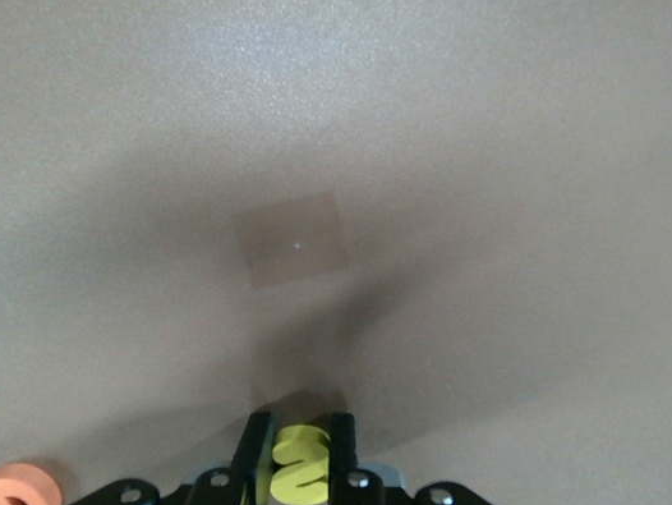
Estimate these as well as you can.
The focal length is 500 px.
Depth estimate for pixel 28,280, please. (Unit: m) No need to be exact. Tell me briefly. Answer: Along the camera's viewing axis, pixel 28,280 is 0.14 meters out.
depth of pixel 668,85
(Unit: m) No need to be exact. Tell me briefly. Answer: Relative to the camera, pixel 668,85 sits at a depth of 0.14 meters.
what's the real distance pixel 403,197 to pixel 299,32
(Unit: m) No need to be exact. Tell me briefly. Answer: The direct distance between pixel 403,197 and pixel 299,32 works out to 0.05 meters.
From where this photo was taken, how far away is pixel 403,197, in m? No need to be exact. Tell me briefly. Answer: Pixel 403,197 sits 0.14 meters from the camera.
how far is it pixel 28,280 to pixel 128,362
(Unit: m) No need to be exact. Tell me briefly. Answer: The 3D distance between pixel 28,280 and pixel 128,362 comes to 0.04 meters.
what is distance between pixel 254,350 and pixel 668,85
(Unit: m) No need to be exact. Tell me briefly. Answer: The vector from pixel 254,350 to pixel 668,85 has a length of 0.14 meters.
